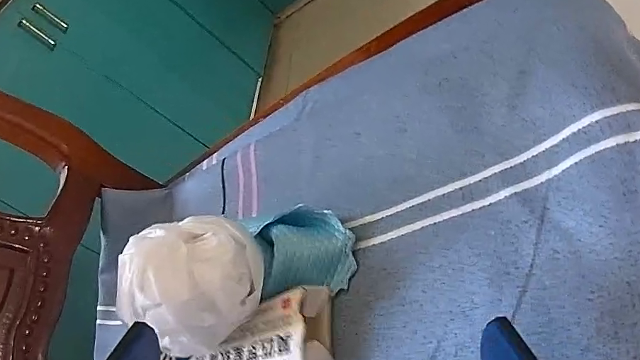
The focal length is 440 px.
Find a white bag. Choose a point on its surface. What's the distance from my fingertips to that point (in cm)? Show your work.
Where the fingertips would meet: at (327, 326), depth ≈ 12.9 cm
White bag: at (189, 278), depth ≈ 17.5 cm
Forward = object depth - fingertip depth = 17.5 - 12.9 = 4.6 cm
Right of the fingertips ≈ -5.7 cm
Down from the fingertips ≈ -0.6 cm
Total distance = sqrt(forward^2 + right^2 + down^2) = sqrt(4.6^2 + (-5.7)^2 + (-0.6)^2) = 7.3 cm
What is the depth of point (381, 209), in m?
0.210
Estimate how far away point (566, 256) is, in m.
0.138
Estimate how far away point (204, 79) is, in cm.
108.1
